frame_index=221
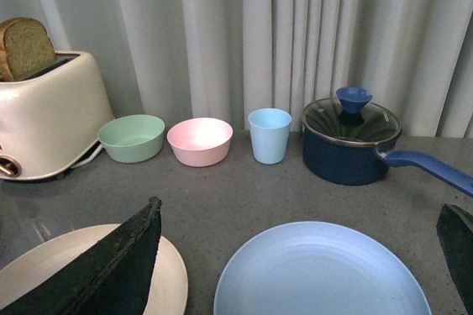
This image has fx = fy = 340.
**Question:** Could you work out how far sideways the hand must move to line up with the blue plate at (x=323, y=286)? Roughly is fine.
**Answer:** 5 centimetres to the right

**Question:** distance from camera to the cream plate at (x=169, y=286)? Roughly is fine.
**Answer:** 36 centimetres

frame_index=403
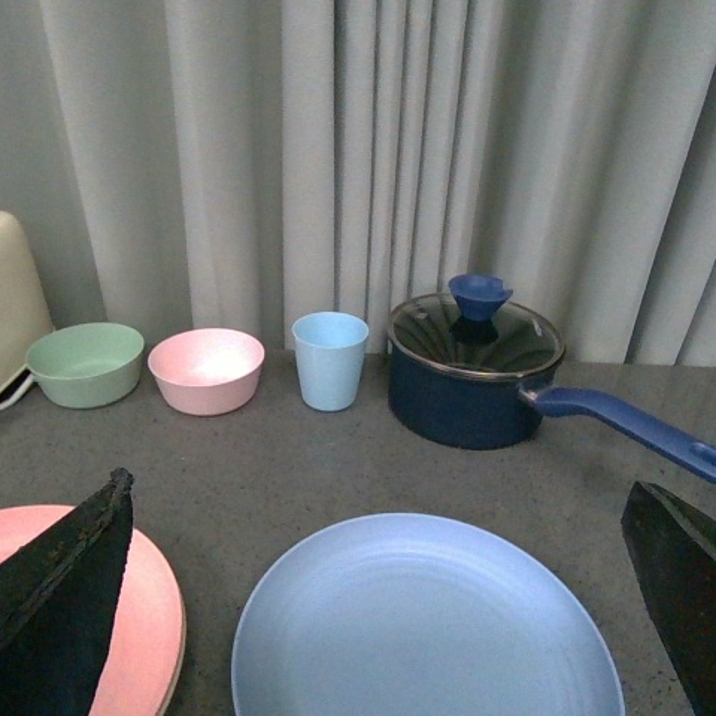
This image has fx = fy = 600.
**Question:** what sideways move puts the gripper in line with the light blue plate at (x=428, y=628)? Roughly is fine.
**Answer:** 6 centimetres to the right

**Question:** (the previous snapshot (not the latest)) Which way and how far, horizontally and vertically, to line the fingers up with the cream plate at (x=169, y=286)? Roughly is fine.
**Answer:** 12 centimetres to the left, 25 centimetres down

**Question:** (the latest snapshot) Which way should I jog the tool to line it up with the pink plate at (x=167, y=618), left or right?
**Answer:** left

